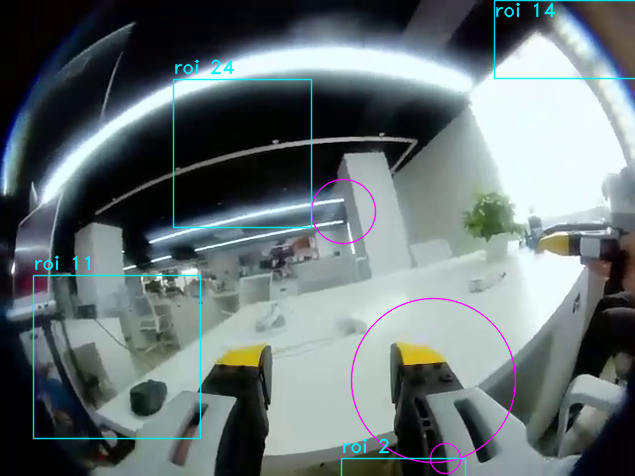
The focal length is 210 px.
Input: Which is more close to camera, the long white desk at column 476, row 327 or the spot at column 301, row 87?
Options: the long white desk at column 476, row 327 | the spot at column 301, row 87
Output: the long white desk at column 476, row 327
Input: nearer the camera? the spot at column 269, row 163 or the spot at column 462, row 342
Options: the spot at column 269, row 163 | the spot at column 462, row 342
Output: the spot at column 462, row 342
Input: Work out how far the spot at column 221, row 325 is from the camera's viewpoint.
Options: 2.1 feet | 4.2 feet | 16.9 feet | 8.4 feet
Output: 2.1 feet
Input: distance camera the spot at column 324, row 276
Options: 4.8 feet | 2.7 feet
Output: 4.8 feet
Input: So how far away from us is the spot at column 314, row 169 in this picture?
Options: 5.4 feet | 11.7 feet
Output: 11.7 feet
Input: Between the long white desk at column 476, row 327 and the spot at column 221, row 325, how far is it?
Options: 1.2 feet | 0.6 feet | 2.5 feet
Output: 2.5 feet
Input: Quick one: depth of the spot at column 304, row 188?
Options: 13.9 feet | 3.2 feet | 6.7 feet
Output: 13.9 feet
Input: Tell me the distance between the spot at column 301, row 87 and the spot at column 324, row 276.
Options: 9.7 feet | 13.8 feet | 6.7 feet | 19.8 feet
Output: 6.7 feet
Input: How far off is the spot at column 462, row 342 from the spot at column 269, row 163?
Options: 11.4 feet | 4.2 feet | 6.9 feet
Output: 11.4 feet
